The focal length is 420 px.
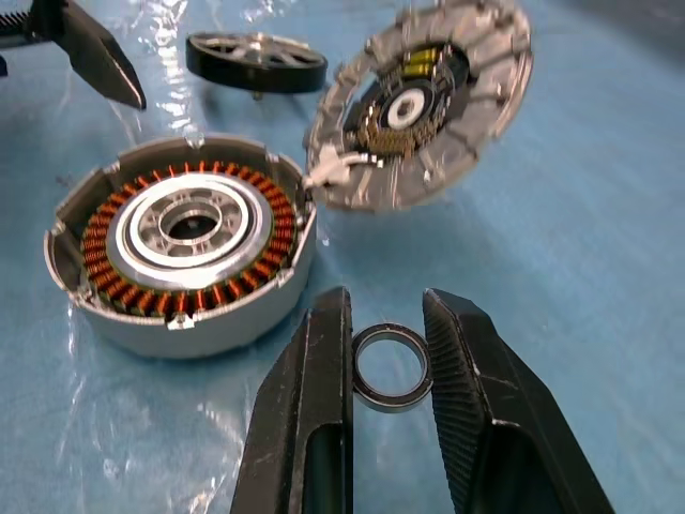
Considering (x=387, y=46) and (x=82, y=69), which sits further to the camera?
(x=82, y=69)

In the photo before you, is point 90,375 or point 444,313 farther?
point 90,375

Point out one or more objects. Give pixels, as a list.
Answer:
- small metal ring (393, 367)

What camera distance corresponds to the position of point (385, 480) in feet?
0.438

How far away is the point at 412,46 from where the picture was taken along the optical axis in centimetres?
16.5

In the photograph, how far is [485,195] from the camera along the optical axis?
225 millimetres

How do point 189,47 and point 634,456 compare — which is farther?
point 189,47

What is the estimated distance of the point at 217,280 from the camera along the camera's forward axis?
145 mm

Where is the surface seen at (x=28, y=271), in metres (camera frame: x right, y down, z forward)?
(-0.128, 0.004, 0.176)

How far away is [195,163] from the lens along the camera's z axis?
0.186 metres

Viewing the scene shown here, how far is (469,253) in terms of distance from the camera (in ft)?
0.649

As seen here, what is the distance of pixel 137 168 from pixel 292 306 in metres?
0.090

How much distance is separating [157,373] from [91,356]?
26 mm

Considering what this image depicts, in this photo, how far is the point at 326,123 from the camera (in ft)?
0.590

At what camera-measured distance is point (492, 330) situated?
8.0 cm

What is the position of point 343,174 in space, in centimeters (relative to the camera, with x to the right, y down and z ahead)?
(0.2, -3.2, 15.7)

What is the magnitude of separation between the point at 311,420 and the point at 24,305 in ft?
0.519

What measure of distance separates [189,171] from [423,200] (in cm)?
10.4
